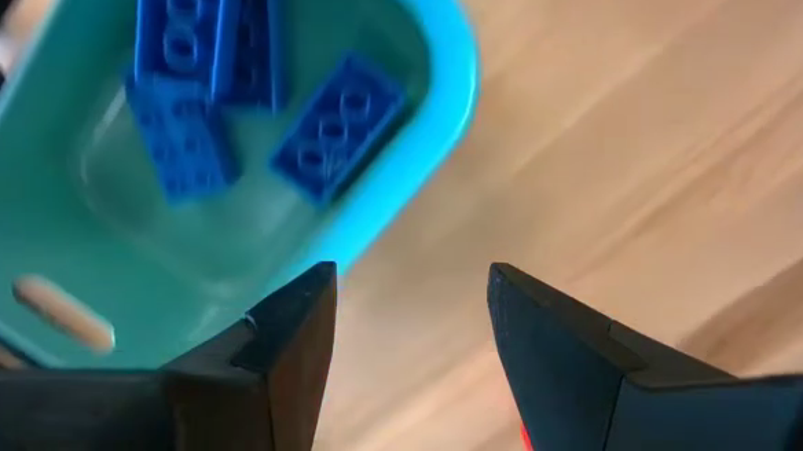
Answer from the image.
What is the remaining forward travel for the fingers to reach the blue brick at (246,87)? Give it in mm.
103
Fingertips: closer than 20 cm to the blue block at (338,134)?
Yes.
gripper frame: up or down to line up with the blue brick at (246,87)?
up
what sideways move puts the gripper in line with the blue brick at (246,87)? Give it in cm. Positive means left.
6.8
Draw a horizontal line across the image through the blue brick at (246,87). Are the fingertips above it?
No.
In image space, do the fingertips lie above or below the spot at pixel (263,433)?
Above.
